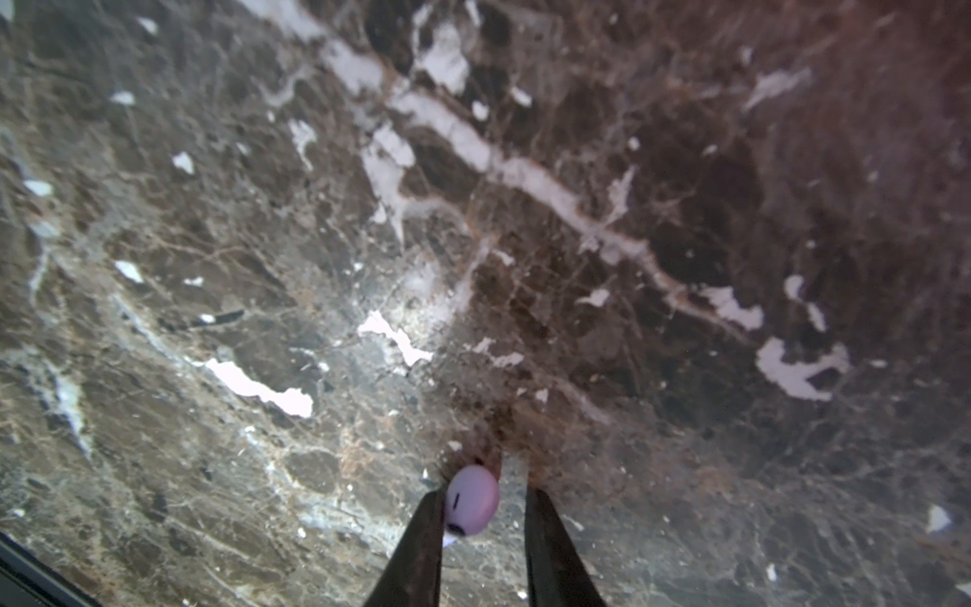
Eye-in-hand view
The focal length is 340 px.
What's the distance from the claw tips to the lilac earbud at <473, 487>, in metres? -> 0.008 m.
